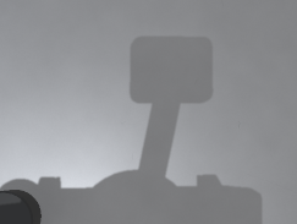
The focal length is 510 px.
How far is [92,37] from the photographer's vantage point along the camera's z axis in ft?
1.03

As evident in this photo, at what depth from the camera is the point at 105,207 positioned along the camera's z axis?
30.0 cm

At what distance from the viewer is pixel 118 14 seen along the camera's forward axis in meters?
0.32

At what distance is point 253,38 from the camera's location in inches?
12.68

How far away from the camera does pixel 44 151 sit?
0.988ft

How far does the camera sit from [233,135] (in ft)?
1.03

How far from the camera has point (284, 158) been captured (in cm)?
31.4

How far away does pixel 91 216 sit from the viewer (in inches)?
11.76

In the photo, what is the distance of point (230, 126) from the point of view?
313 mm
